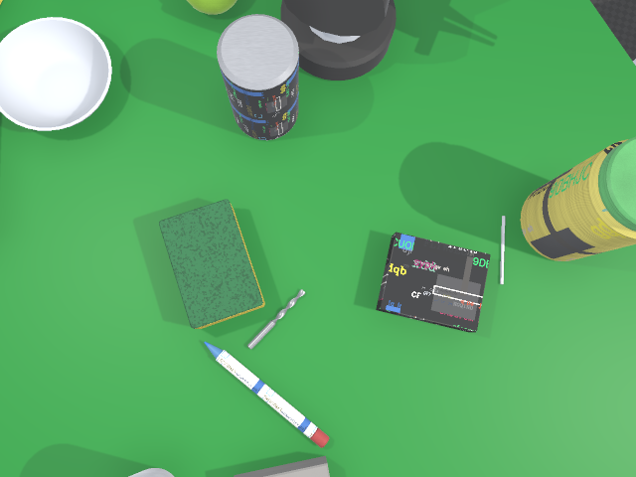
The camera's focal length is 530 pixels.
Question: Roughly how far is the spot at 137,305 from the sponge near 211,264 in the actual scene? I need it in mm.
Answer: ~90 millimetres.

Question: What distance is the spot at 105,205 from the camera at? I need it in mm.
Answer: ~522 millimetres.

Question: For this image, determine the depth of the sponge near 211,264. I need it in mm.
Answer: ~480 millimetres.

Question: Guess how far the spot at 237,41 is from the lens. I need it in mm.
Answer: ~425 millimetres.

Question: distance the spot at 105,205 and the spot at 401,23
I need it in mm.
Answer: ~360 millimetres.

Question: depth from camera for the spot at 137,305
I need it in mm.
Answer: ~506 millimetres.

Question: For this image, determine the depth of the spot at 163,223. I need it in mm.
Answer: ~485 millimetres.

